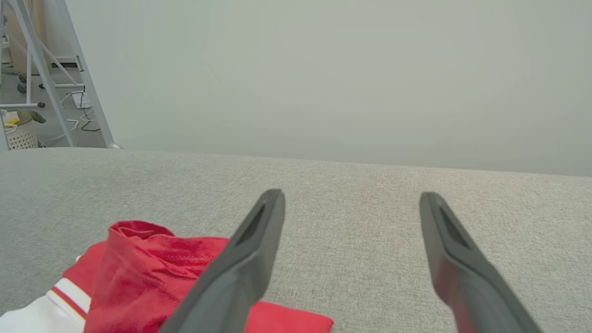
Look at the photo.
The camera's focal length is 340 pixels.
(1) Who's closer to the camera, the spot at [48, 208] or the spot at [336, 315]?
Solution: The spot at [336, 315].
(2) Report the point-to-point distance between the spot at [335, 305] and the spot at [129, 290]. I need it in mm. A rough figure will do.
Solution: 137mm.
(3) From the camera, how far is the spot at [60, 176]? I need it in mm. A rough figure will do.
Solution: 484mm.
